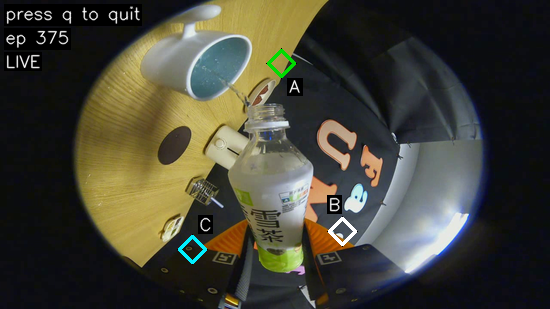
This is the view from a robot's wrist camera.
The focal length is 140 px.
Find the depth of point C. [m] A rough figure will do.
approximately 0.06m
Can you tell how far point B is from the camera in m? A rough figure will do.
approximately 0.84m
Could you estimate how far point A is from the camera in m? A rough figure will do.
approximately 0.46m
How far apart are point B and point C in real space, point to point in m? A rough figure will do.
approximately 1.08m
